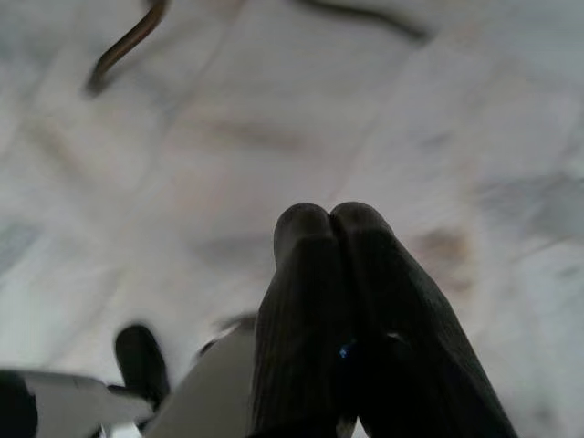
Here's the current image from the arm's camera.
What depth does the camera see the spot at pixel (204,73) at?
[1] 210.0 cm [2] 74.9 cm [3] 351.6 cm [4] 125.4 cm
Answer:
[2] 74.9 cm
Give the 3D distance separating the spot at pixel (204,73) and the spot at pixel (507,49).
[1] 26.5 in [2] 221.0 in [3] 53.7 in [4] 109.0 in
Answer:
[1] 26.5 in
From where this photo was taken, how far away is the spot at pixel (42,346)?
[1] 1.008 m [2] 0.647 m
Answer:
[2] 0.647 m
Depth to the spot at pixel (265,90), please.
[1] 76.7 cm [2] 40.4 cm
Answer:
[1] 76.7 cm
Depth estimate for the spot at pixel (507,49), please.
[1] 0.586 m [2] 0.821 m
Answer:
[2] 0.821 m
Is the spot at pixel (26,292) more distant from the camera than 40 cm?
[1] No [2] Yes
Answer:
[2] Yes
